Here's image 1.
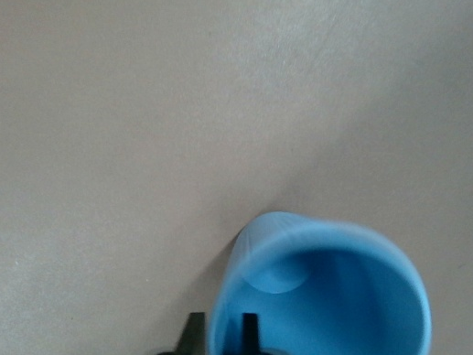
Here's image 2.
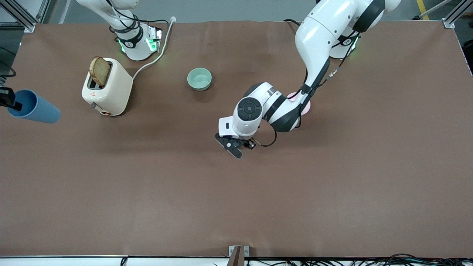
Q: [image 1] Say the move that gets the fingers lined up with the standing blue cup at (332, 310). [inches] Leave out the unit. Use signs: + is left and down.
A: [-2.3, -0.2]
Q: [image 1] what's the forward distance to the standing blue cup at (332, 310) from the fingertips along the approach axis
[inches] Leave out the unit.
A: 1.3
